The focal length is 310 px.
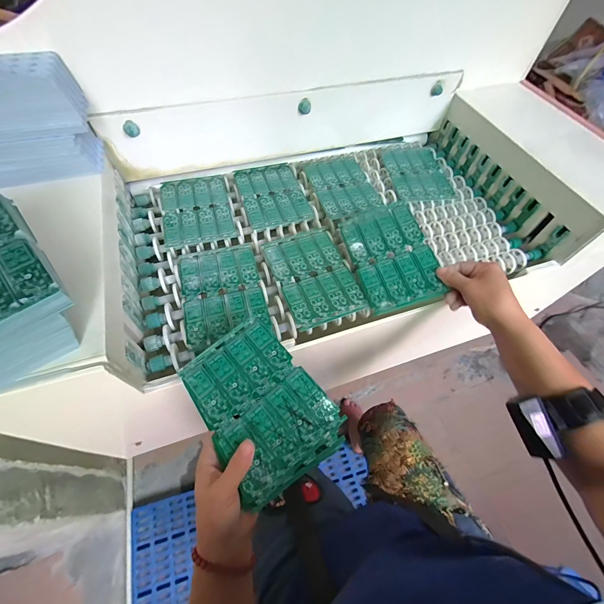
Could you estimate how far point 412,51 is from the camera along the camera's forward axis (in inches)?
31.96

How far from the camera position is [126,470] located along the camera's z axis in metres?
1.185

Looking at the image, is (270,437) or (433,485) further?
(433,485)

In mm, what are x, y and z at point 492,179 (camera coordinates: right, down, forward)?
(398, -255, 639)

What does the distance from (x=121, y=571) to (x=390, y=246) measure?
1398 millimetres

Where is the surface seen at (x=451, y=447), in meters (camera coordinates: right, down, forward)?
(0.628, 0.612, 1.289)

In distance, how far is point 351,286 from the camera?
48.6cm

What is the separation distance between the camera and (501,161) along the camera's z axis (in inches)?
24.06

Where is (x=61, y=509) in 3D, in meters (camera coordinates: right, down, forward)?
(-0.637, 0.549, 0.810)

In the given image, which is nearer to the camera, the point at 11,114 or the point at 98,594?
the point at 11,114

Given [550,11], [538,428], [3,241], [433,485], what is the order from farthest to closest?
[550,11]
[433,485]
[538,428]
[3,241]

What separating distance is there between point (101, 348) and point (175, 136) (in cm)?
42.3

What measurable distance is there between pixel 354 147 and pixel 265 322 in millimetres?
499

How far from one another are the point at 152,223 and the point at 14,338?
348 millimetres

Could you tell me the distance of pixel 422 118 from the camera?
0.698 m

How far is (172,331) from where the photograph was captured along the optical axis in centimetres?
47.0

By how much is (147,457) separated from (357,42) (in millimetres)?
1620

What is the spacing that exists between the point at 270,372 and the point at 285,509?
30.1 centimetres

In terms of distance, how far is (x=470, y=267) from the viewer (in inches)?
17.59

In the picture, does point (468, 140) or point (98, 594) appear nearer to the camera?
point (468, 140)

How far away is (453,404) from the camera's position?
4.469 ft

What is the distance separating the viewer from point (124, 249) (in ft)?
1.552

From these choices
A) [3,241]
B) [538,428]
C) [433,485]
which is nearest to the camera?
[3,241]
